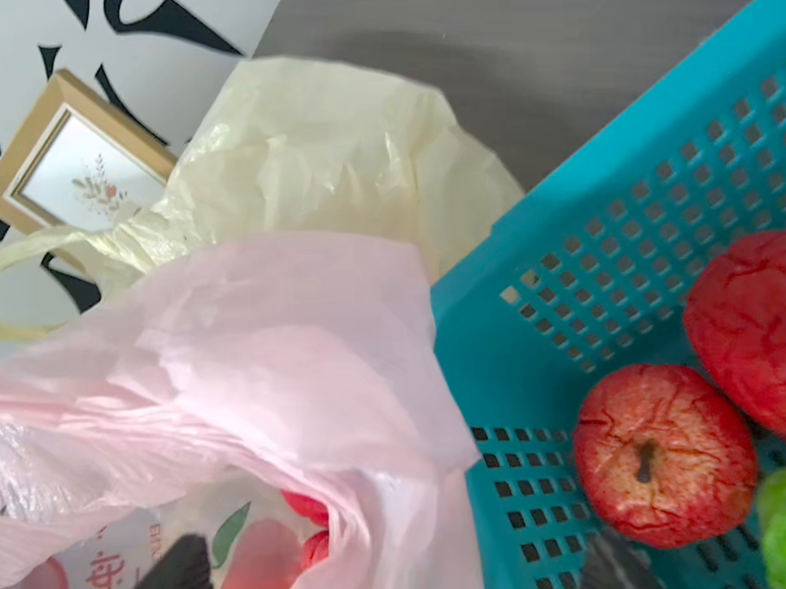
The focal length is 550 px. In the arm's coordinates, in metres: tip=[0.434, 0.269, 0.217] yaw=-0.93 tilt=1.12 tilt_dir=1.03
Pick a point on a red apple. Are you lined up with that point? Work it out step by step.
Red apple: pixel (662, 456)
Going straight down, the gripper lands at: (693, 578)
Offset right in the image ≈ 0.011 m, after correcting for the viewing angle (in raw pixels, the point is left of the landing spot)
Offset up in the image ≈ 0.034 m
Image right, in the arm's axes = (cos(yaw), sin(yaw)) = (cos(-0.93), sin(-0.93)) = (0.598, -0.802)
Image up, in the arm's axes = (-sin(yaw), cos(yaw)) = (0.802, 0.598)
Move = offset right × image right + offset up × image up = 0.011 × (0.598, -0.802) + 0.034 × (0.802, 0.598) = (0.034, 0.012) m
New position = tip + move = (0.434, 0.269) + (0.034, 0.012) = (0.468, 0.281) m
Length of the move = √(0.034² + 0.012²) = 0.036 m
Lined up (within 0.02 m)? 0.036 ≥ 0.02, so no
